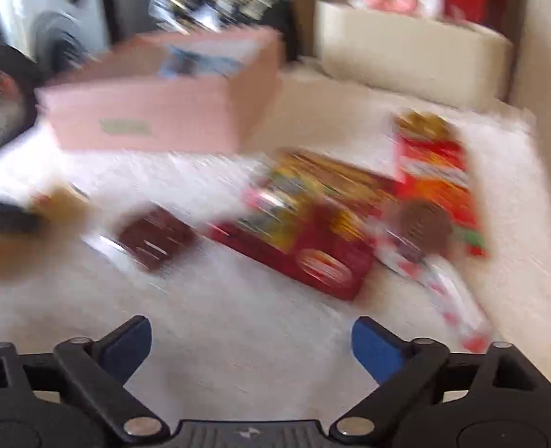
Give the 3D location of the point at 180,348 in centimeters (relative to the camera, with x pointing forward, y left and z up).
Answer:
(16.0, 4.4, -5.9)

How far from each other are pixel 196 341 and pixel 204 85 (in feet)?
0.602

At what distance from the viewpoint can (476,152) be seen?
29.8cm

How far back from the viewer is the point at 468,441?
4.7 cm

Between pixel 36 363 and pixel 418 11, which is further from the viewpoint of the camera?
pixel 418 11

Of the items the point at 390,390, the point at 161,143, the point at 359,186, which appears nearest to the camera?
the point at 390,390

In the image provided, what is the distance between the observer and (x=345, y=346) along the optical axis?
0.161 metres

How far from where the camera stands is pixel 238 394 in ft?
0.470

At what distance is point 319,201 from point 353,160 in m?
0.084

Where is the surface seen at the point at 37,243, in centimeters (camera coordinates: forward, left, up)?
(21.6, 16.8, -1.3)

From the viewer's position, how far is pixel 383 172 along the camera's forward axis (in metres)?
0.270

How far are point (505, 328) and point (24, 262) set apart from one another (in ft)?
0.985

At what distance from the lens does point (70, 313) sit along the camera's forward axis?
0.172 m

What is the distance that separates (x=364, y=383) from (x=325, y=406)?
0.067ft

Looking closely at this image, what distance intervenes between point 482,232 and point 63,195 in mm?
309

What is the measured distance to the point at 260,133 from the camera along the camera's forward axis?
1.048 ft

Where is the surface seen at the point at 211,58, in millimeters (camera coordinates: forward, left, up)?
(367, 69, 185)

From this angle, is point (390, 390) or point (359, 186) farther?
point (359, 186)

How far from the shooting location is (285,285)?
7.46 inches

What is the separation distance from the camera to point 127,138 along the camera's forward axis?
0.971 ft

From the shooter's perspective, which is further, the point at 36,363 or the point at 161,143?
the point at 161,143

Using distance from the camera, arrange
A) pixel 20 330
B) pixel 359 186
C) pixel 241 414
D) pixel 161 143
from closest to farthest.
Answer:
pixel 241 414 < pixel 20 330 < pixel 359 186 < pixel 161 143

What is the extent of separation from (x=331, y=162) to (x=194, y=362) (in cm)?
16.8
